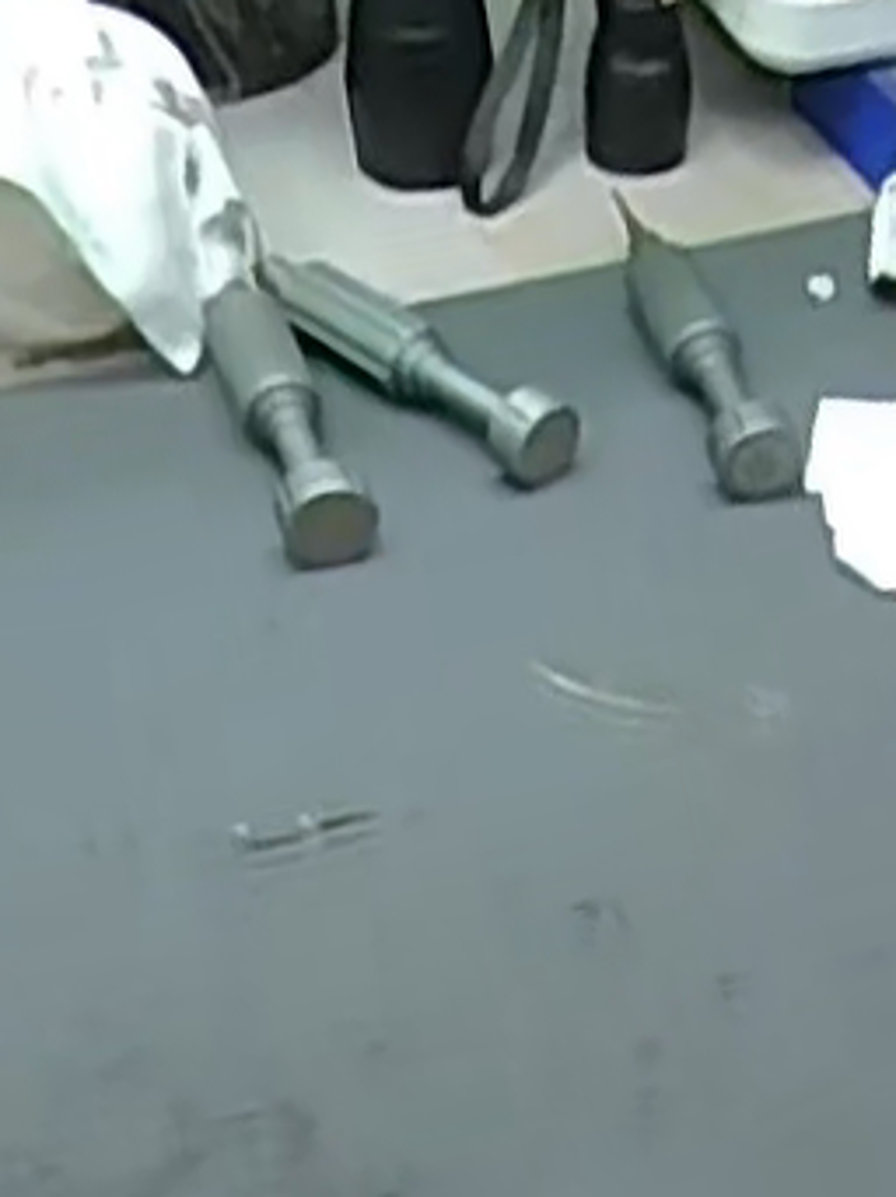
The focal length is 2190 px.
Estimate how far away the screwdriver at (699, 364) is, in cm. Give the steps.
Opposite edges: (620, 192), (775, 498)
Real size parallel to the image plane ≈ 7.0 cm
Size in the image = √((775 - 620)² + (498 - 192)²) = 343 px
Depth = focal length × real size / size in the image = 2190 × 7.0 / 343 = 44.7 cm
